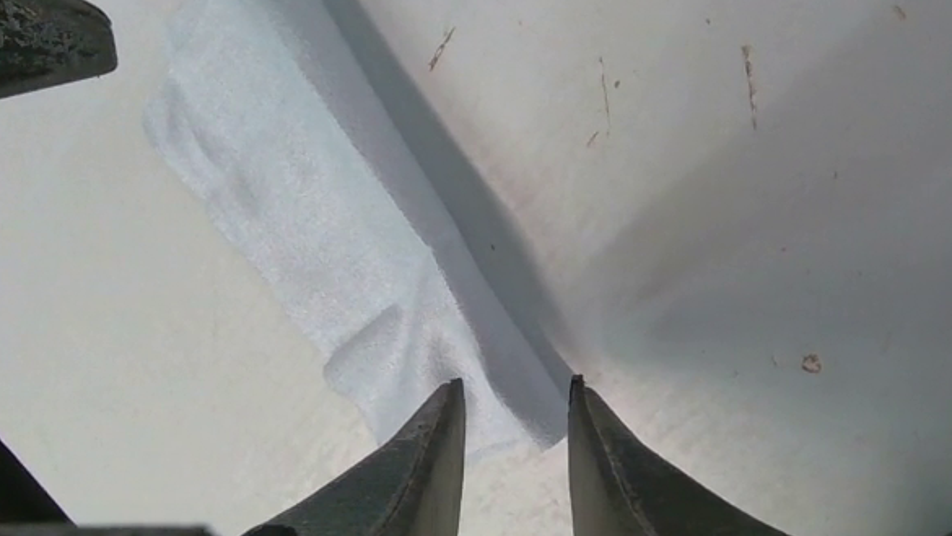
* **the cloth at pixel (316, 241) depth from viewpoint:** 18.5 cm
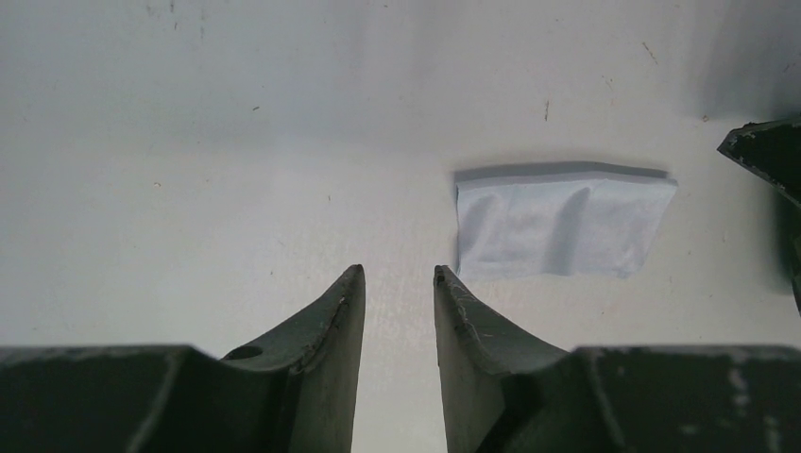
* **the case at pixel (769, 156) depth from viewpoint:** 20.0 cm
